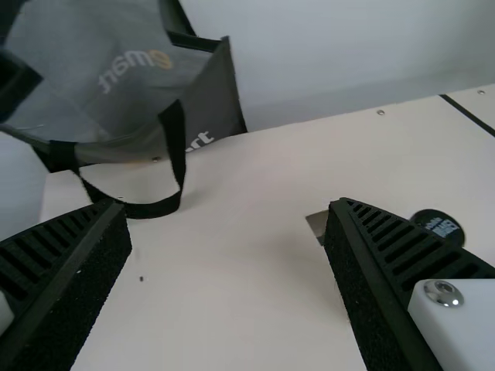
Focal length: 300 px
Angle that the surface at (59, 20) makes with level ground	82°
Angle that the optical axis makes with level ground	50°
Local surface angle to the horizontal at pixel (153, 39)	75°
